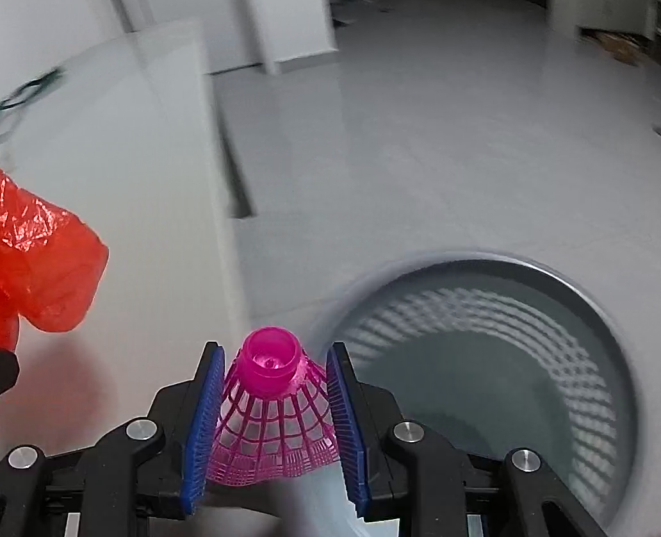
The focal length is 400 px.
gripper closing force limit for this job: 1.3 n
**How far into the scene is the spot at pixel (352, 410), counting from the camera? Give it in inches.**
4

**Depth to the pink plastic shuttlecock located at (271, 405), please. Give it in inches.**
5

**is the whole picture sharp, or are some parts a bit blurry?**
some parts look a bit soft and blurry, especially in the background.

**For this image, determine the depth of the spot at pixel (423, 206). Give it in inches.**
54

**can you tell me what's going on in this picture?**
a gripper with blue-padded fingers is holding a pink shuttlecock near a grey basket on the floor, next to a white table with a red plastic bag at the left.

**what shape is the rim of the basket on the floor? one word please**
round

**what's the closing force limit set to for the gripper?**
it's set to 1.3 n.

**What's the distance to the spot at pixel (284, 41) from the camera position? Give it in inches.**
84

